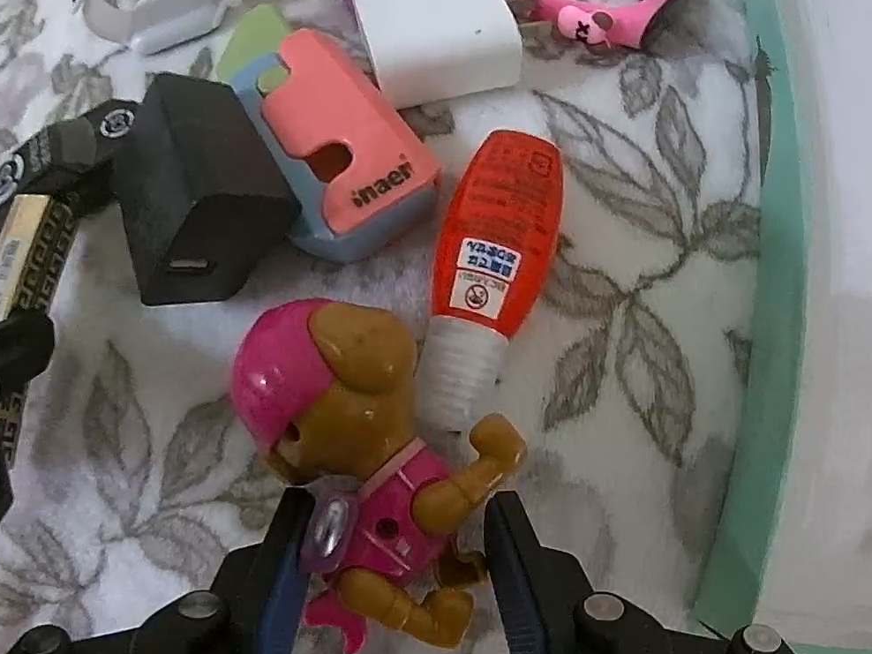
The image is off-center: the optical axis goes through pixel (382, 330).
Measured from the camera, what are the coordinates of the orange glue bottle along x right, y down, z forward? Please use cm.
Answer: (2.5, -3.0, 12.3)
